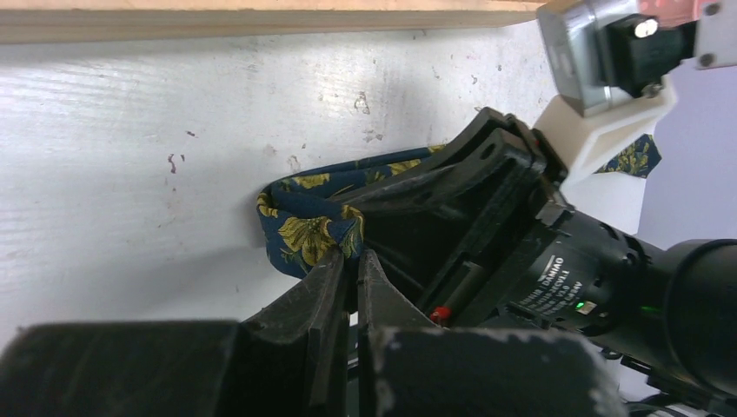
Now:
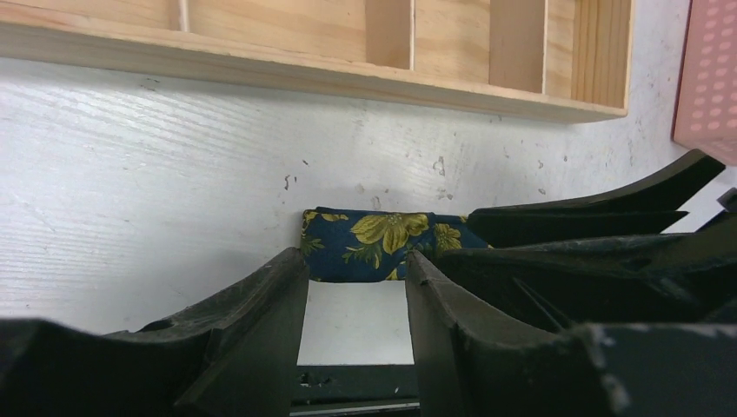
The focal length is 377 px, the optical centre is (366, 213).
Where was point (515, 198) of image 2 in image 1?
[451, 123]
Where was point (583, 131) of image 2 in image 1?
[515, 33]
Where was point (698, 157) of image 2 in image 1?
moved
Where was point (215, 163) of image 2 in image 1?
[61, 161]
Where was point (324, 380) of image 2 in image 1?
hidden
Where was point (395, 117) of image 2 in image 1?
[297, 53]
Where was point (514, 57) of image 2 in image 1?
out of view
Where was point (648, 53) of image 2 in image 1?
out of view
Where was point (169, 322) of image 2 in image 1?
on the gripper
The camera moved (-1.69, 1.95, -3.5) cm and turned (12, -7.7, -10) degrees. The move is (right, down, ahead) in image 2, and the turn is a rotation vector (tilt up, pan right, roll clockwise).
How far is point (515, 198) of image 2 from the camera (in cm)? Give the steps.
In image 1: (451, 123)
Lens distortion: small
With the camera's turn undone = (451, 123) rotated by (-12, 7.7, 10) degrees = (511, 222)
Shift in y = 222 - 198 = 24 px
Pixels from centre = 222 - 213 = 9 px
Depth = (focal length * move down - pixels from centre * move ahead) / shift = (377 * 1.95 - 9 * (-3.5)) / 24 = (735.15 - (-31.5)) / 24 = 766.65 / 24 = 31.9 cm
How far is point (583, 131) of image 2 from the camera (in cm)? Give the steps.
In image 1: (515, 33)
Lens distortion: small
With the camera's turn undone = (515, 33) rotated by (-12, 7.7, 10) degrees = (587, 145)
Shift in y = 145 - 131 = 14 px
Pixels from centre = 145 - 213 = -68 px
Depth = (focal length * move down - pixels from centre * move ahead) / shift = (377 * 1.95 - (-68) * (-3.5)) / 14 = (735.15 - 238) / 14 = 497.15 / 14 = 35.5 cm
